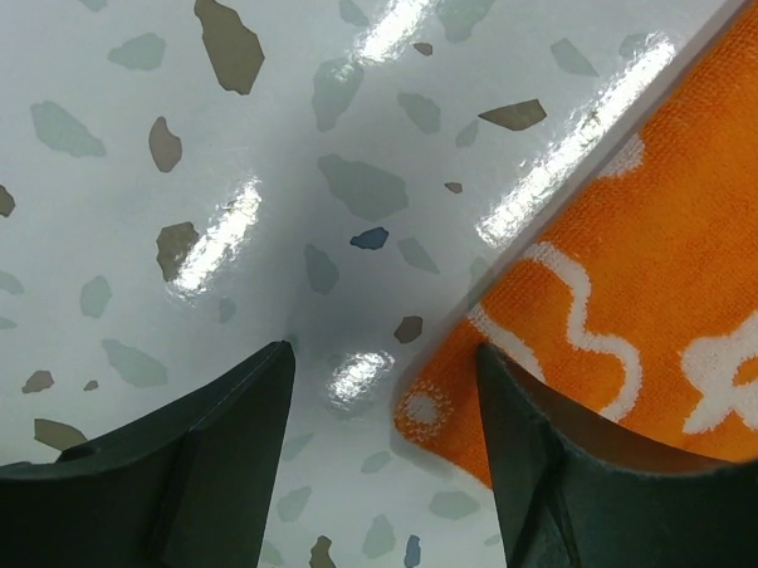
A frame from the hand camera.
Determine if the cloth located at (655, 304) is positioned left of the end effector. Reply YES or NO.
NO
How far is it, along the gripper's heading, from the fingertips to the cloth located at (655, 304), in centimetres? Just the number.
1.1
